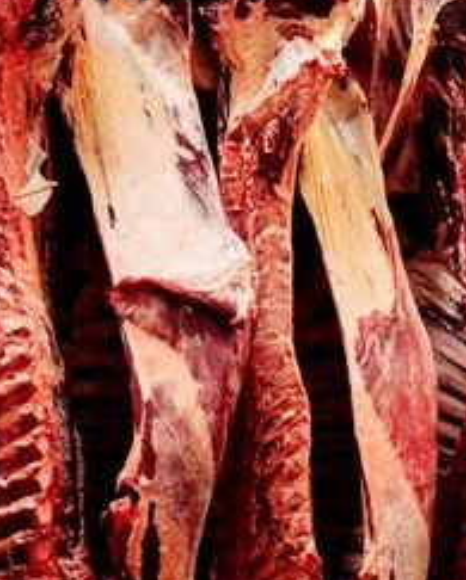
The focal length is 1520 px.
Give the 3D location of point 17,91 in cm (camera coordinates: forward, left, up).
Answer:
(176, 25, 23)

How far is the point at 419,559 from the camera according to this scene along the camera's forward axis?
203 centimetres

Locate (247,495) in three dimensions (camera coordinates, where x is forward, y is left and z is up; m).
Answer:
(1.95, -0.02, -0.26)

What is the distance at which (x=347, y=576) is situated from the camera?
220 centimetres

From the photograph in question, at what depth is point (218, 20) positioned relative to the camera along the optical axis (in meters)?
2.05

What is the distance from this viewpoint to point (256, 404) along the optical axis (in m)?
1.95

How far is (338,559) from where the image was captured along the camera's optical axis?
2.22 metres

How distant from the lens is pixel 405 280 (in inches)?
85.5

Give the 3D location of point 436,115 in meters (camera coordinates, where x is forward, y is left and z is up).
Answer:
(2.43, -0.32, 0.28)

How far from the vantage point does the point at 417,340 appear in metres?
2.13

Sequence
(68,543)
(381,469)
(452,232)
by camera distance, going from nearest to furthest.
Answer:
1. (68,543)
2. (381,469)
3. (452,232)

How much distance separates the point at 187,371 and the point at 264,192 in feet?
1.12

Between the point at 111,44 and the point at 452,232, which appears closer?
the point at 111,44

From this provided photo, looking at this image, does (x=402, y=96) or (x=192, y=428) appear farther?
(x=402, y=96)

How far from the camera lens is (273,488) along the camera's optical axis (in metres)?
1.94

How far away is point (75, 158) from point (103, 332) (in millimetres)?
232

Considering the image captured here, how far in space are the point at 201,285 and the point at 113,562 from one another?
340 mm

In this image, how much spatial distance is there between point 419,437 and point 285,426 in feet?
0.76

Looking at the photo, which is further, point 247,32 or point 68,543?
point 247,32

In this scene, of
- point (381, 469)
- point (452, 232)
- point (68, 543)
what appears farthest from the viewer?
point (452, 232)

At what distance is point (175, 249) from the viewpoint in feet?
5.96

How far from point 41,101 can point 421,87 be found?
2.72 feet

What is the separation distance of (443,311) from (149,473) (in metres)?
0.87
